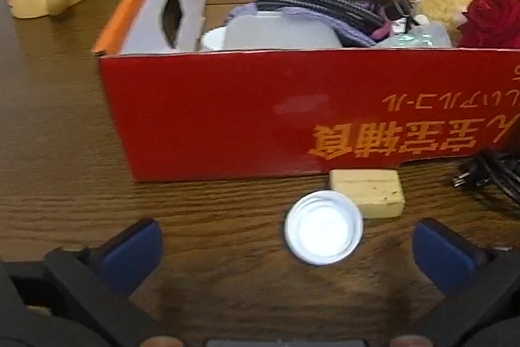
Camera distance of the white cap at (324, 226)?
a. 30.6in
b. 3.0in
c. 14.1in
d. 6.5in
d
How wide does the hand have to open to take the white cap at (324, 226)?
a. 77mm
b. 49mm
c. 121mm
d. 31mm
d
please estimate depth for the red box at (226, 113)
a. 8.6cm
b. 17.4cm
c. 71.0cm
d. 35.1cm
b
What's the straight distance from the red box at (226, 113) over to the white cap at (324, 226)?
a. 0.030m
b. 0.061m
b
